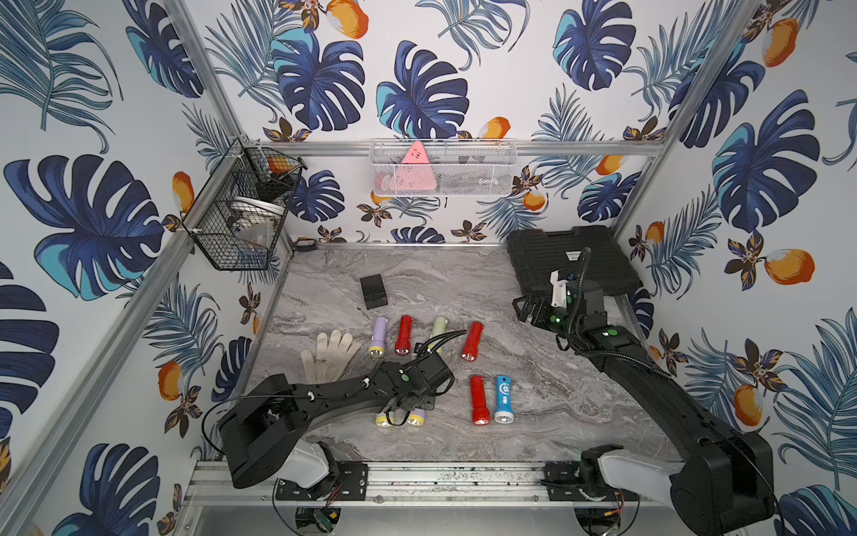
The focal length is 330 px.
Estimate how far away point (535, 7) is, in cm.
71.7
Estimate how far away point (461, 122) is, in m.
0.914
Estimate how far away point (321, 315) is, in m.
1.062
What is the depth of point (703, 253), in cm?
82.7
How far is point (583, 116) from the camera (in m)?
0.904
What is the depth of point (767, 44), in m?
0.675
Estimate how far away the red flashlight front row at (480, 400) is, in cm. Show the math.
Edges: (477, 375), (483, 425)
Actual span: about 12.4 cm
Apparent span = sqrt((483 - 477)^2 + (425 - 375)^2) = 50 px
Distance = focal length * actual span / apparent span = 330 * 12.4 / 50 = 81.8 cm
